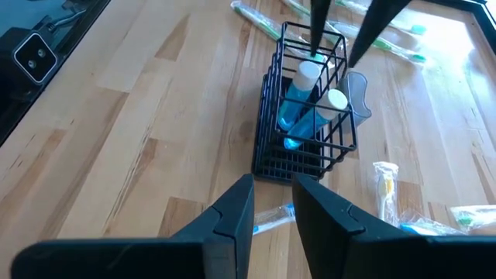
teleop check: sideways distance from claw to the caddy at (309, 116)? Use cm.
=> 4.5 right
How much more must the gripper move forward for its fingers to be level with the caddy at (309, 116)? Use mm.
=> 144
